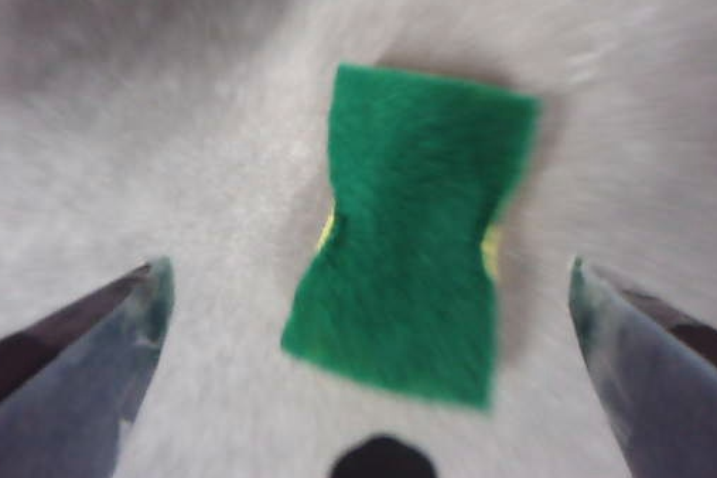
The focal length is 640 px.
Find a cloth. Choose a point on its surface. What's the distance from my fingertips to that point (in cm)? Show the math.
Where the fingertips would meet: at (372, 273), depth ≈ 13.4 cm
Cloth: at (412, 229), depth ≈ 20.6 cm
Ahead = object depth - fingertip depth = 20.6 - 13.4 = 7.2 cm
Right of the fingertips ≈ 1.3 cm
Down from the fingertips ≈ 0.0 cm
Distance = √(ahead² + right² + down²) = √(7.2² + 1.3² + 0.0²) = 7.3 cm
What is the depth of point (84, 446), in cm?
9.9
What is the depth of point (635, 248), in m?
0.229
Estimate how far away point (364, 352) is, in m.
0.202
